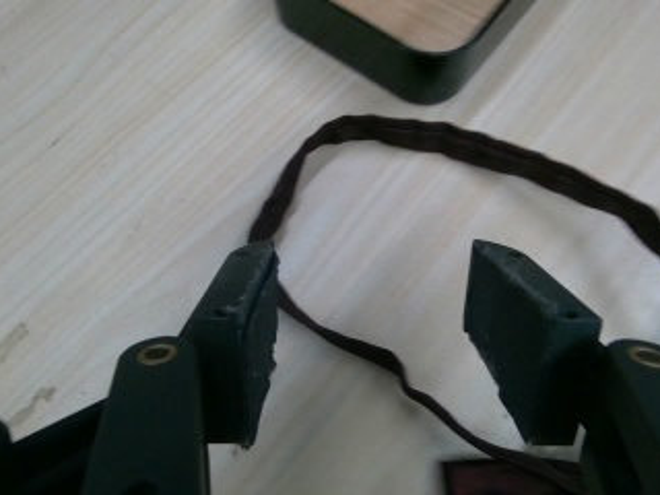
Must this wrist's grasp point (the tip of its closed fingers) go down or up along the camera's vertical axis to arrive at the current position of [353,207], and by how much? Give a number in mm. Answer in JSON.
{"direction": "up", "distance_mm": 23}

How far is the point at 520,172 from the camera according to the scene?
0.170m

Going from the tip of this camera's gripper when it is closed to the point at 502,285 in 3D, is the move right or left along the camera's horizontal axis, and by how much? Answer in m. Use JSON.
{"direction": "right", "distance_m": 0.023}

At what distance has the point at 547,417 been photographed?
7.5 centimetres

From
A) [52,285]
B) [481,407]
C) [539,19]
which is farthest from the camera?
[539,19]

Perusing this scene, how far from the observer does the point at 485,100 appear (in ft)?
0.601

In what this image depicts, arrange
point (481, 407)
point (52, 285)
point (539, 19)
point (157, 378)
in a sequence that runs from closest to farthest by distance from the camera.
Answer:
point (157, 378) → point (481, 407) → point (52, 285) → point (539, 19)

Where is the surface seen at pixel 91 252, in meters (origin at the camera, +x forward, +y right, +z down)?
(0.174, -0.092, 0.002)

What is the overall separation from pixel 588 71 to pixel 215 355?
19.2 centimetres

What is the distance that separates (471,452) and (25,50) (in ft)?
0.832

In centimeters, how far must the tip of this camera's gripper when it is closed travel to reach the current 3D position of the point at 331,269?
5.3

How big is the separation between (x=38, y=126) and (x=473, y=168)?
185mm

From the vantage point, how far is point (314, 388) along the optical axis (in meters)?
0.152

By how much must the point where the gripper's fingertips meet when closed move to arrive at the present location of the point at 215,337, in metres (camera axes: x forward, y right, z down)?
(-0.041, -0.029, 0.007)

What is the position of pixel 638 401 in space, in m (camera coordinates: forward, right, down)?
(0.058, 0.041, 0.020)

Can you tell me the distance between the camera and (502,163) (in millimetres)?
171

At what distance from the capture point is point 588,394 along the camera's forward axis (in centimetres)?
7.2

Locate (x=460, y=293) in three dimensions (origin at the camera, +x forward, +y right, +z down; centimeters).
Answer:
(15.9, 4.7, 1.7)

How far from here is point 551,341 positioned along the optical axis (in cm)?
7.1

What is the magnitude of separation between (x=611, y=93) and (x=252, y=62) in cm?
15.1

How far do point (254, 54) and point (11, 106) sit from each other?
0.111 meters

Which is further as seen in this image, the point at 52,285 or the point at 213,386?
the point at 52,285

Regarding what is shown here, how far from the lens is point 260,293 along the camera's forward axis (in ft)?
0.280

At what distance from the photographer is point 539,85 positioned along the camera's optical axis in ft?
0.603

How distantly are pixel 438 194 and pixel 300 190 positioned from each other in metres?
0.053

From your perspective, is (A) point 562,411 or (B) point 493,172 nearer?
(A) point 562,411
